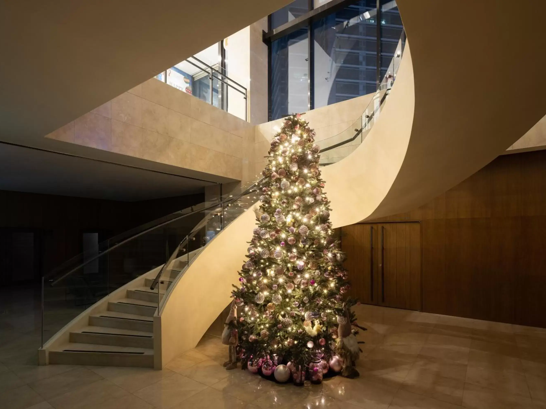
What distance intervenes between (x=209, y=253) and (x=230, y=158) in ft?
12.5

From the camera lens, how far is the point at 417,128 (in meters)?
2.90

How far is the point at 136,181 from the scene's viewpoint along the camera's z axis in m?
8.80

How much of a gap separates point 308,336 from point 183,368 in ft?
6.04

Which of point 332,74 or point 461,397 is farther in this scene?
point 332,74

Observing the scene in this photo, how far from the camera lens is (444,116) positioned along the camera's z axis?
8.94 ft

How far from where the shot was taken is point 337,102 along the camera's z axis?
879 cm

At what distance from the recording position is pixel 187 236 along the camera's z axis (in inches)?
219

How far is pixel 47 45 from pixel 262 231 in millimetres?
2973

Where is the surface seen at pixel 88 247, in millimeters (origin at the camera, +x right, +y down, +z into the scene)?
(-6926, 1617, 12238)

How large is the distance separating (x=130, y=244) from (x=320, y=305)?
365 cm

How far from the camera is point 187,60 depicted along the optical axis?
27.0 ft

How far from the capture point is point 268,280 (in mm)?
4287

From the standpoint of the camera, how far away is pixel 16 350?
517 cm

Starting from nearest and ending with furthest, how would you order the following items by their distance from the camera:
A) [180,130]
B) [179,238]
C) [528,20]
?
[528,20], [179,238], [180,130]

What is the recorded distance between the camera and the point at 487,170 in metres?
6.88

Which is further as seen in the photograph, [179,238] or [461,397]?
[179,238]

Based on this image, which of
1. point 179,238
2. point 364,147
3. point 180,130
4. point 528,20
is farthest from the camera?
point 180,130

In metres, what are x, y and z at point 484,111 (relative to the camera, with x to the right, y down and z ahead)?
(1.80, -0.79, 2.71)

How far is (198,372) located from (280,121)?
6808 millimetres

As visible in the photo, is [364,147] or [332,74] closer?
[364,147]

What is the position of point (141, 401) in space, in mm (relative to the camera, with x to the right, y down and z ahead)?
(-1457, 2191, 3598)

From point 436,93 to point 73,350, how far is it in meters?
5.66
